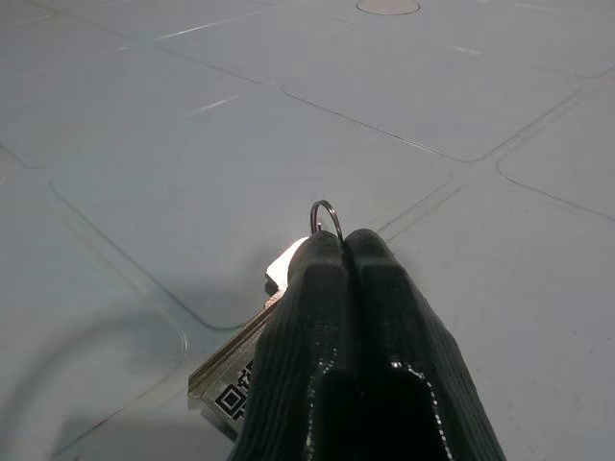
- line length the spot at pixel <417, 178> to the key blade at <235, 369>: 9.3 centimeters
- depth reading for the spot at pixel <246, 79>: 20.9 centimeters
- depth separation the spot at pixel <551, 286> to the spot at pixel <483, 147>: 5.0 centimeters
